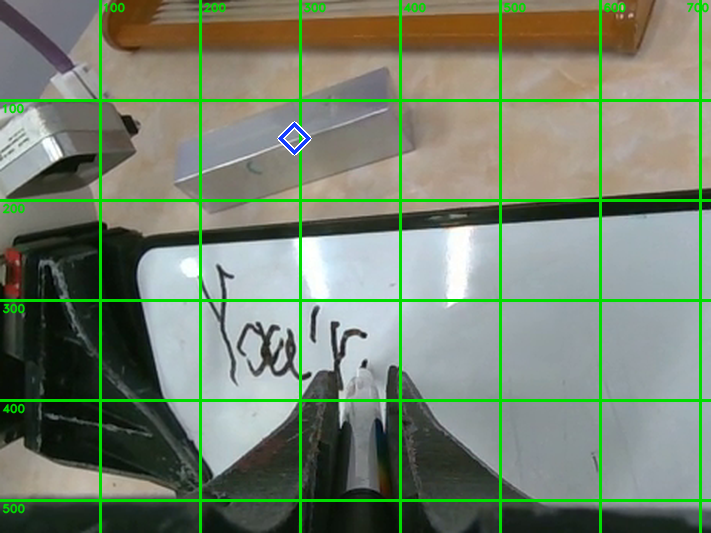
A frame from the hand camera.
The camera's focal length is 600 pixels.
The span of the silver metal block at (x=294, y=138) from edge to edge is 55 mm.
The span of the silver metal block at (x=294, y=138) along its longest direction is 169 mm.
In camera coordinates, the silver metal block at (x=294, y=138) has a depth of 393 mm.
